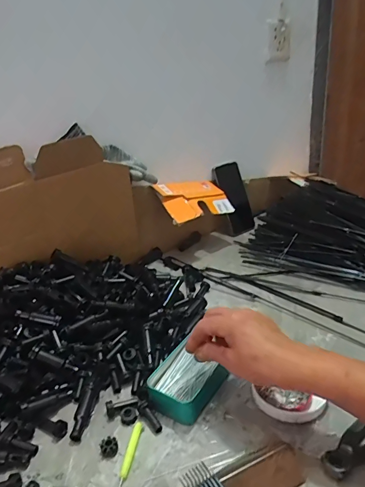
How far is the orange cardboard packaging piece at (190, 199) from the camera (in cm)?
78.6
